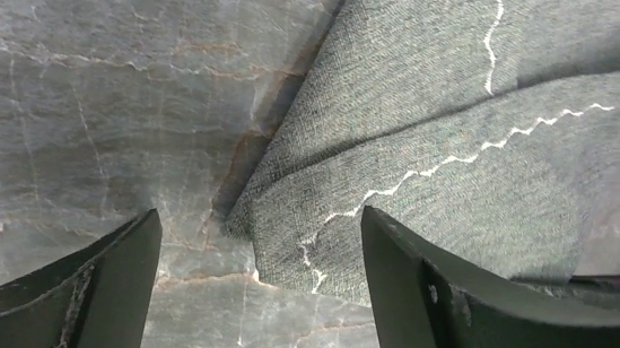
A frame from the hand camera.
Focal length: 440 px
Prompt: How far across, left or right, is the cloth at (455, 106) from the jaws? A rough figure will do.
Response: Right: 0.09 metres

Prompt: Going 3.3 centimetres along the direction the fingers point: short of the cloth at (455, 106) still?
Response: Yep

